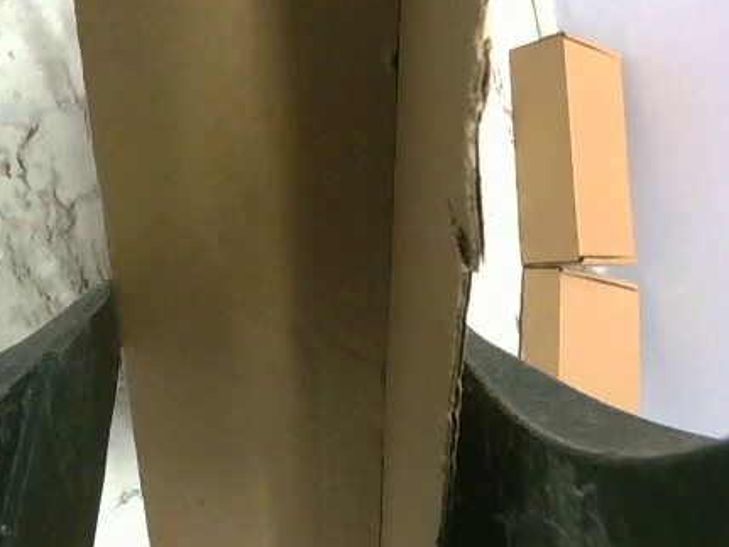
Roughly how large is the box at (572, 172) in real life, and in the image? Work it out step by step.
True size ~ 18.0 cm
Edges: (565, 34), (578, 264)
Size in pixels = sqrt((578 - 565)**2 + (264 - 34)**2) = 230 px
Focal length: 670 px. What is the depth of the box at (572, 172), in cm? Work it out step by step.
Depth = focal length * true size / size in pixels = 670 * 18.0 / 230 = 52.4 cm
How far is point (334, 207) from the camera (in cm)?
11.1
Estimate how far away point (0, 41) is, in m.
0.306
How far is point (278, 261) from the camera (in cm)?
12.0
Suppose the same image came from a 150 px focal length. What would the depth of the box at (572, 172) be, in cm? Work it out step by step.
Depth = focal length * true size / size in pixels = 150 * 18.0 / 230 = 11.7 cm
